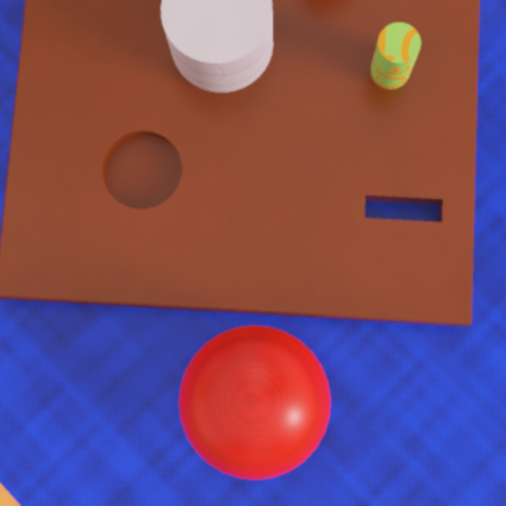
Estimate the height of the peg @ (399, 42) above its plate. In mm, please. 23
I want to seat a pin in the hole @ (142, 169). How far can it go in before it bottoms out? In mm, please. 5
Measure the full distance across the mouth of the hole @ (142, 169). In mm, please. 23
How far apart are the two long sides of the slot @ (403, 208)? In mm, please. 7
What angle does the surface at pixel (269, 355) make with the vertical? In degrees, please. 53
